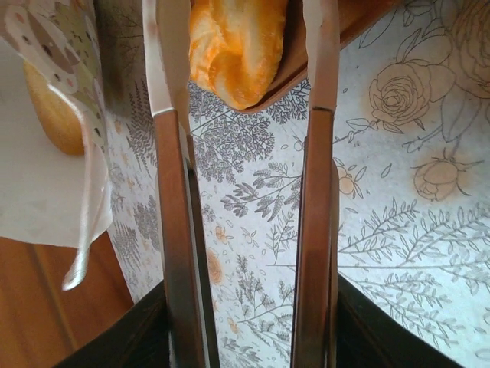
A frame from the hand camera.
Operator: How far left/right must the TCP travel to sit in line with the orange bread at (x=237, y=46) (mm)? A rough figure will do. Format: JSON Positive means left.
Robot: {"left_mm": 7}
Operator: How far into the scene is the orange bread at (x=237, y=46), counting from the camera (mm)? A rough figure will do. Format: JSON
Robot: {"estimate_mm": 151}
